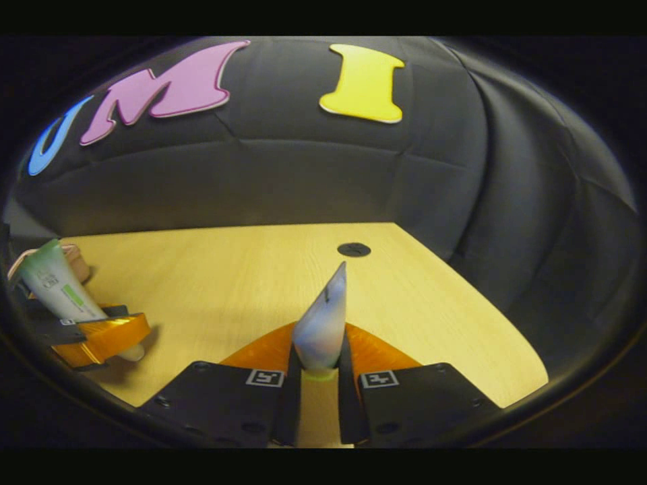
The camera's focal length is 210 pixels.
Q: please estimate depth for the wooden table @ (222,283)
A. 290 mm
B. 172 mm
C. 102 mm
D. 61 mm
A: A.
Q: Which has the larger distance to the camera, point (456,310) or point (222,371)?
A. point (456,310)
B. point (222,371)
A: A.
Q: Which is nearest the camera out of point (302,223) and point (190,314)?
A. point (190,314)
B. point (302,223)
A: A.
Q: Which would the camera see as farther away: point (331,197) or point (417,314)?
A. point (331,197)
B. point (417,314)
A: A.
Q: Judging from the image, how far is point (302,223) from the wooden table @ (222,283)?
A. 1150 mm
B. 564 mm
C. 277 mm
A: C.
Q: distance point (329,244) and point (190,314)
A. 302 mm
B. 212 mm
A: A.
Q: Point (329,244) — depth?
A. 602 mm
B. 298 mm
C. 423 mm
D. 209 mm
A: C.
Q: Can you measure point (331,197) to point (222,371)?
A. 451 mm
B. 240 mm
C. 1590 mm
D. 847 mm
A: A.
